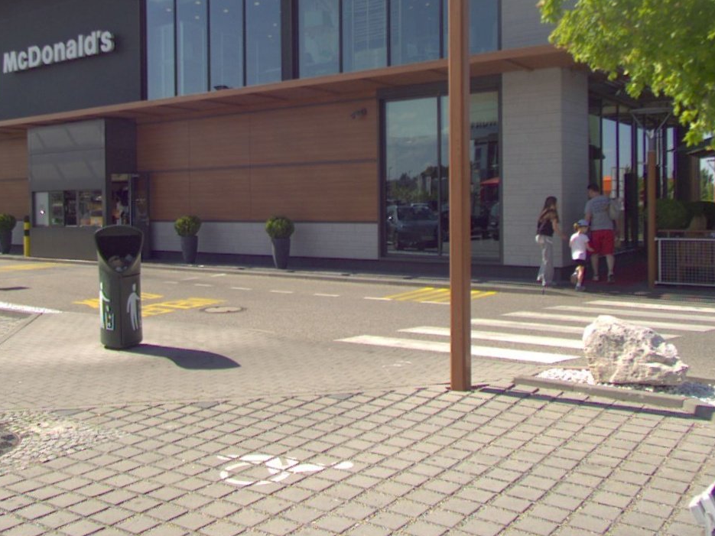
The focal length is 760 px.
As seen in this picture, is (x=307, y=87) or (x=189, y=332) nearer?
(x=189, y=332)

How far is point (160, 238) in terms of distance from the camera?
20.3 metres

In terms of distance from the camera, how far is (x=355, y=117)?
54.1ft

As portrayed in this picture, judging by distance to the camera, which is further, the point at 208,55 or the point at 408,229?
the point at 408,229

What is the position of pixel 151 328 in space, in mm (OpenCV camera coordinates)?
(-2698, 769, 9807)

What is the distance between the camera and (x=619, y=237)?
14549 mm

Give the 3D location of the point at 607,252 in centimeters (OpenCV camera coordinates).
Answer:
(442, -30, 1447)

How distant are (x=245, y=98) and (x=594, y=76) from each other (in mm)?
7354

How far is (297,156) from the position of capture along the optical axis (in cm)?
1762

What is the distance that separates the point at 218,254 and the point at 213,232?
0.55 meters

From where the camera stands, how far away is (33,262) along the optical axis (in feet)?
70.1

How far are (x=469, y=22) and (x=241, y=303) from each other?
24.9 feet

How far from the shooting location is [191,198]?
64.2 ft

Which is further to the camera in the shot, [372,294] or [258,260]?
[258,260]

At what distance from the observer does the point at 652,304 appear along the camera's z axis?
12.4 metres

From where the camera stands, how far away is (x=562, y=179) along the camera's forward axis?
14.5 meters

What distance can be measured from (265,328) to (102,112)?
443 inches

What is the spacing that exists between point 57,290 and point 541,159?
9700mm

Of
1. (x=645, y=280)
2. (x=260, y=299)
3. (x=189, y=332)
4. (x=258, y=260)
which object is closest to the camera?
(x=189, y=332)

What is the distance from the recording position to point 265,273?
17057 millimetres

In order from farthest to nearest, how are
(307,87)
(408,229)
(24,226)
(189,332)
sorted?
(408,229), (24,226), (307,87), (189,332)

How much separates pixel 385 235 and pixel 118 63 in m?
9.76

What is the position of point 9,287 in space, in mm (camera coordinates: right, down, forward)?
(-7237, 430, 15176)
